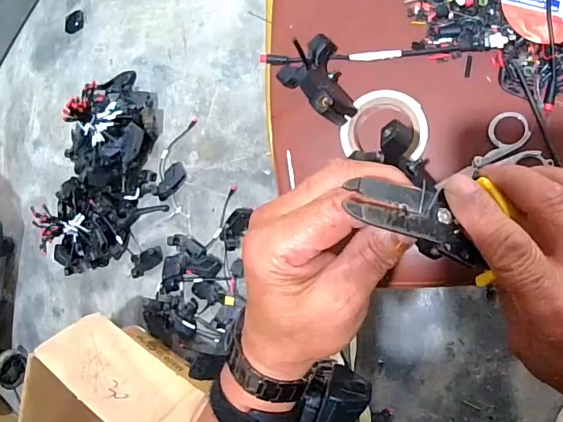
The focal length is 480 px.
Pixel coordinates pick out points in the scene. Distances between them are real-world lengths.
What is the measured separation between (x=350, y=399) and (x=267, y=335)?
3.42 inches

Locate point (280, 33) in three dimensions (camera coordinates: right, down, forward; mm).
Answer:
(-4, -153, 392)

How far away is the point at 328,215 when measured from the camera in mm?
221

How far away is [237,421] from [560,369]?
0.630 feet

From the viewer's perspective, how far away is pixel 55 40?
1.119 m

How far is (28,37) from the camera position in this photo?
1174mm

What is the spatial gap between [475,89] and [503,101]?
0.91 inches

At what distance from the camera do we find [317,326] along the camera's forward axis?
235 mm

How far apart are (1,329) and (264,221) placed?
1228 mm

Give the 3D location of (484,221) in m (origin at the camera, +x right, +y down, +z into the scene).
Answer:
(0.093, 0.005, 0.205)

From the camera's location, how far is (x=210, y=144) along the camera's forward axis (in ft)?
3.034

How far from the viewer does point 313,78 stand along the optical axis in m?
0.326

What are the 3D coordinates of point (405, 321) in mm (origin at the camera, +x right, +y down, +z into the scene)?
(208, 190, 776)

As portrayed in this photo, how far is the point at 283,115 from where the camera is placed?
1.249 feet

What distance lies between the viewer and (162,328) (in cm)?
91.2

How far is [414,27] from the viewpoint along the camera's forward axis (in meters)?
0.345
